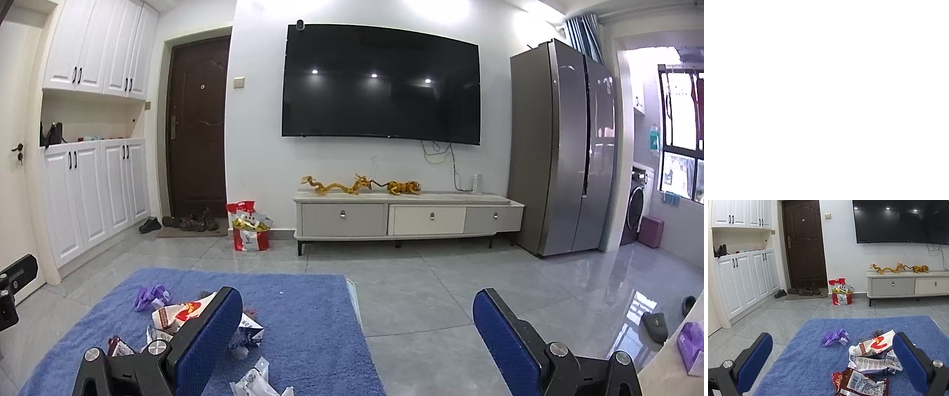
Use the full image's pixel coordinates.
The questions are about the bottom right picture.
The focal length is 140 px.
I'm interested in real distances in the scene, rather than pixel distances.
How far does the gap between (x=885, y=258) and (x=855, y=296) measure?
2.350ft

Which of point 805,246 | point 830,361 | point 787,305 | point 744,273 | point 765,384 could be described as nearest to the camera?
point 765,384

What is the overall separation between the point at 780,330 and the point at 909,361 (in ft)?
5.214

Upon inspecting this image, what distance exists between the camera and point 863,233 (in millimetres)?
1723

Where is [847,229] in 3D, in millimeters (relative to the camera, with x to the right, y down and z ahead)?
(260, -955, 1820)

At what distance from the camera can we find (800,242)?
2.672 meters

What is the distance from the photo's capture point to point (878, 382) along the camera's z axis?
0.838 ft

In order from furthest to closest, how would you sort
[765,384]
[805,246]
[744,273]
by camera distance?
[805,246] → [744,273] → [765,384]

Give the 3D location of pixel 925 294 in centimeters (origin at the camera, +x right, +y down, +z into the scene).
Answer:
(128.3, -2.9, 158.6)

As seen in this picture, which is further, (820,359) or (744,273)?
(744,273)

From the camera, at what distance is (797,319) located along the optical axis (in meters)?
1.745

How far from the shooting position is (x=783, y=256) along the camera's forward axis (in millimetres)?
2723

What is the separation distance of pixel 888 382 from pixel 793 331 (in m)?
1.336

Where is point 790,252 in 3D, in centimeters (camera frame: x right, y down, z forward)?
(-78.3, -93.4, 279.5)

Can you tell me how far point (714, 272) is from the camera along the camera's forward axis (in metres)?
1.336

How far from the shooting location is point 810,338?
0.525 m

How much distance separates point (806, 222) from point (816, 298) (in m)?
1.494

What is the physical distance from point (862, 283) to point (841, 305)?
0.442 meters

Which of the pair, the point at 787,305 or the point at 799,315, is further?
the point at 787,305

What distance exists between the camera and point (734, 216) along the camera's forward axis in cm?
149.3

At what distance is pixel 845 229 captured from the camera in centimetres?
183.2

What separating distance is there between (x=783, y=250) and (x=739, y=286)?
1.250 metres
